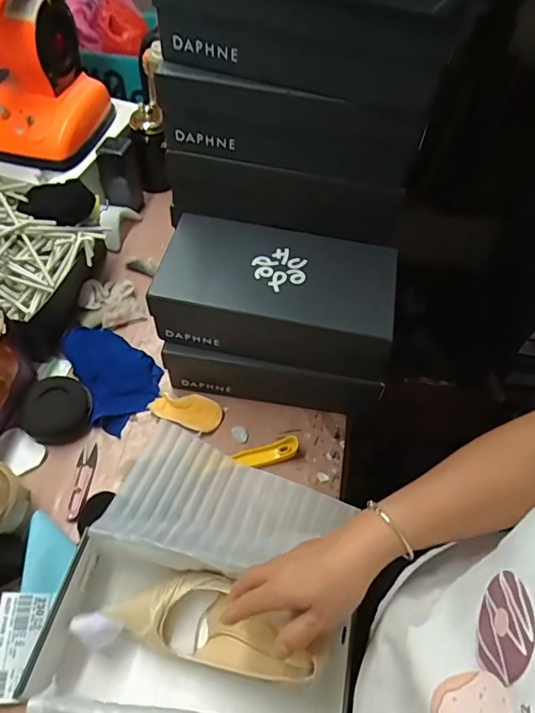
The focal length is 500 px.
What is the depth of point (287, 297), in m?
0.613
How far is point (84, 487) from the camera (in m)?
0.644
